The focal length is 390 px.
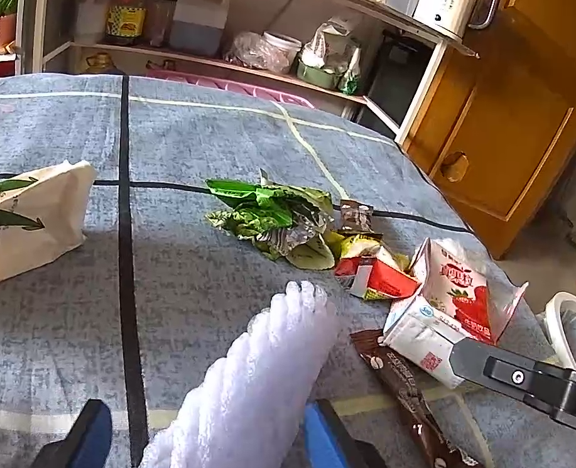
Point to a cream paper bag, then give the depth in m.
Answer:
(1, 230), 0.124 m

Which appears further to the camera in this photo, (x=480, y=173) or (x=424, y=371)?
(x=480, y=173)

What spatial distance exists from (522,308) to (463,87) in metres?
1.09

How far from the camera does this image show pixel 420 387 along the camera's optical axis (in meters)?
0.18

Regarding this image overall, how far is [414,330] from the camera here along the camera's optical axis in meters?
0.18

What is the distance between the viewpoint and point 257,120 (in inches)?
14.77

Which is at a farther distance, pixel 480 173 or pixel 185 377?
pixel 480 173

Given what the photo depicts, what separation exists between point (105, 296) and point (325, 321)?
9.5 centimetres

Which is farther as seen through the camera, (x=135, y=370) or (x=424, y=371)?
(x=424, y=371)

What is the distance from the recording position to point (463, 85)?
3.737 feet

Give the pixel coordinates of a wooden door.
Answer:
(548, 42)

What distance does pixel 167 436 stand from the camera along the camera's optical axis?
92 millimetres

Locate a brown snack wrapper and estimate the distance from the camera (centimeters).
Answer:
(416, 400), 16.2 centimeters

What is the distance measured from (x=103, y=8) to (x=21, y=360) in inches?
45.62

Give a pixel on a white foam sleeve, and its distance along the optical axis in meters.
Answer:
(246, 425), 0.102 meters

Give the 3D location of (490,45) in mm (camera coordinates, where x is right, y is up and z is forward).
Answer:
(696, 645, 1046)

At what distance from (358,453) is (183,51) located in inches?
48.34

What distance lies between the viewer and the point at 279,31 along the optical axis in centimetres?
123.8

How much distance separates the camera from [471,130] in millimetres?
1248

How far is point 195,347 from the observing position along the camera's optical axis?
0.15 m

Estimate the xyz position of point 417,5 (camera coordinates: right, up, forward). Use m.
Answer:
(0.405, 0.674, 0.942)
